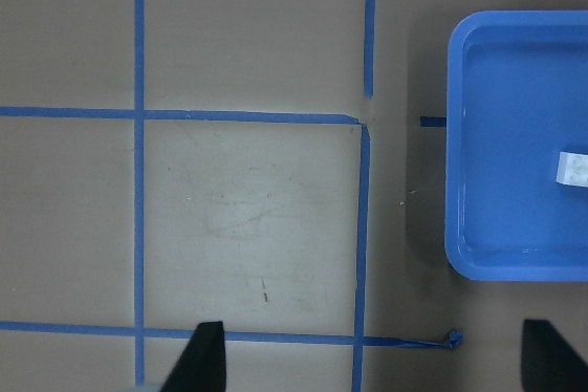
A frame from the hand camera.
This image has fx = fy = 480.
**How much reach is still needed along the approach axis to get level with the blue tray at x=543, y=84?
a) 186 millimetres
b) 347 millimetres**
b)

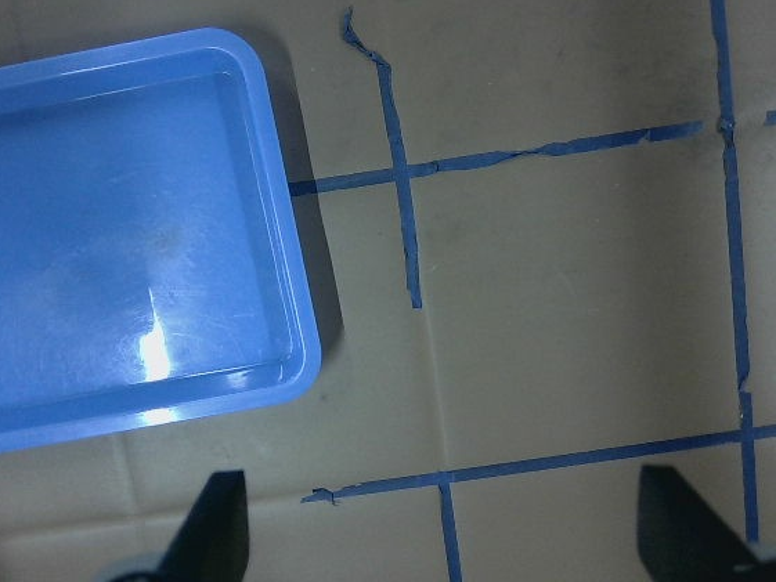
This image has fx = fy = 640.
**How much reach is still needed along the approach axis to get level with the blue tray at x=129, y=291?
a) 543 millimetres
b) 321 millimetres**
b)

